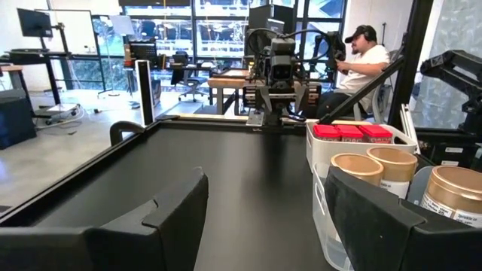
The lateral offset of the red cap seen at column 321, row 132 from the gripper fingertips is 15 centimeters to the right.
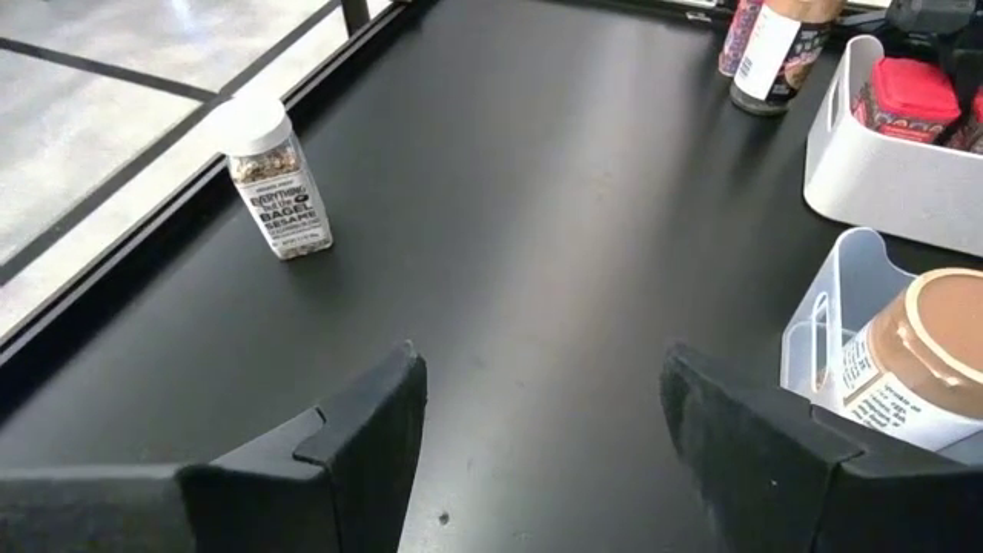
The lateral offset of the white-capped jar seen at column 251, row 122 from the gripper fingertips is 16 centimeters to the left.
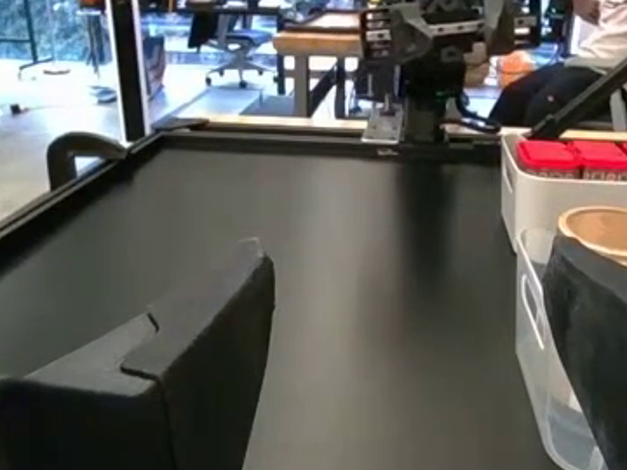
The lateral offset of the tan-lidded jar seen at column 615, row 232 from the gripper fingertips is 11 centimeters to the right.
